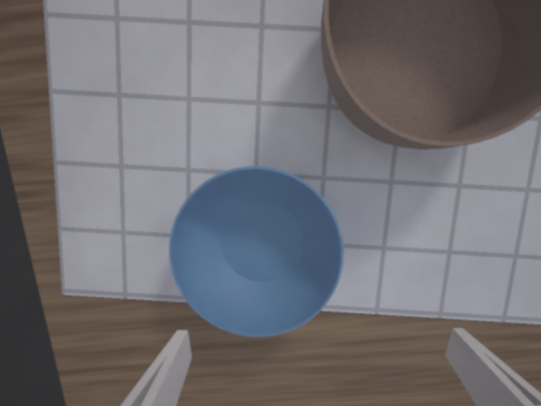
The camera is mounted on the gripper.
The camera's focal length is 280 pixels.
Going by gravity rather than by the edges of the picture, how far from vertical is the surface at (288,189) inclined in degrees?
38
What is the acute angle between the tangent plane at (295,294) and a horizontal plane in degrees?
50
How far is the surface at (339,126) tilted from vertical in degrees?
90
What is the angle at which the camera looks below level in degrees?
84
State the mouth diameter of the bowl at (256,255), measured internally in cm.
8.1
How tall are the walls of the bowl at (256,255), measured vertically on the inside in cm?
2.8
